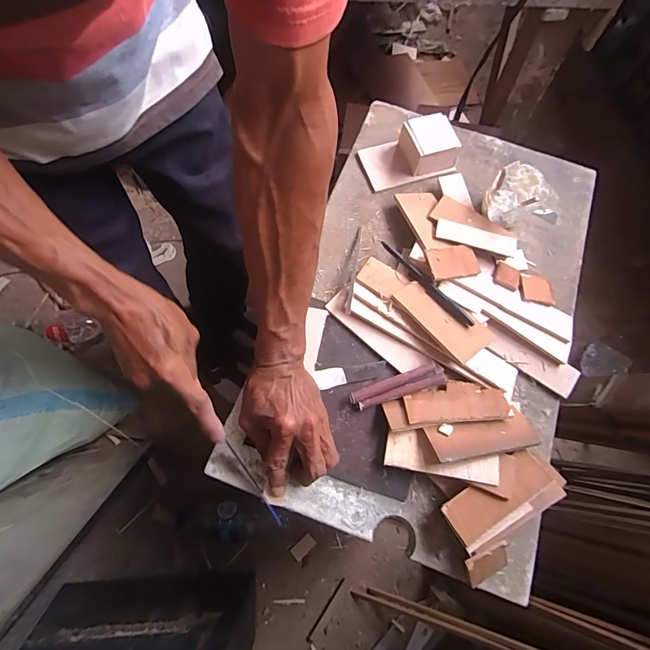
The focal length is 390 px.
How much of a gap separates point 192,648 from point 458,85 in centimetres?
164.9

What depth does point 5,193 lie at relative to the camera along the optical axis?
0.282 meters

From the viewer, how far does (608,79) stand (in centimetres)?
132.8

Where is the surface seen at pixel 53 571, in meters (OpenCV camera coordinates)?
(-0.355, 0.323, 0.506)

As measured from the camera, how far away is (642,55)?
1215 millimetres

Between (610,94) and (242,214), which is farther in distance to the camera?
(610,94)

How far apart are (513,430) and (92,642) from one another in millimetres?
638

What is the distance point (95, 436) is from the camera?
0.873m

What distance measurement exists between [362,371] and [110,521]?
2.531 ft

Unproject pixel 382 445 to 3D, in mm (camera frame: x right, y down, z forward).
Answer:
(62, 129, 415)

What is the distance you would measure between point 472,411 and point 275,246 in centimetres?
26.8

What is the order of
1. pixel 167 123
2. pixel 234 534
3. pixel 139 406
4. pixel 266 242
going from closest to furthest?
pixel 266 242
pixel 167 123
pixel 234 534
pixel 139 406

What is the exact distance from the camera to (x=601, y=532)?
68.1cm

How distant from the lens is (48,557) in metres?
0.541

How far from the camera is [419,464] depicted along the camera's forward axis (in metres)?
0.394

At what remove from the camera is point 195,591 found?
0.809m

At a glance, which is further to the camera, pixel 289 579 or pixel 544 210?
pixel 289 579

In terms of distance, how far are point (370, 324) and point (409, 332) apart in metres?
0.045

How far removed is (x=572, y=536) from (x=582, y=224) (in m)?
0.572

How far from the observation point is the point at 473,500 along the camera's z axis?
37.8 centimetres

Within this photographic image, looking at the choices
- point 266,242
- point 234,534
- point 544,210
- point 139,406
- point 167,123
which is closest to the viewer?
point 266,242

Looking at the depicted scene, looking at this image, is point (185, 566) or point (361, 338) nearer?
point (361, 338)

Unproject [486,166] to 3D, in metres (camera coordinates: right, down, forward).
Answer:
(0.232, -0.228, 0.557)
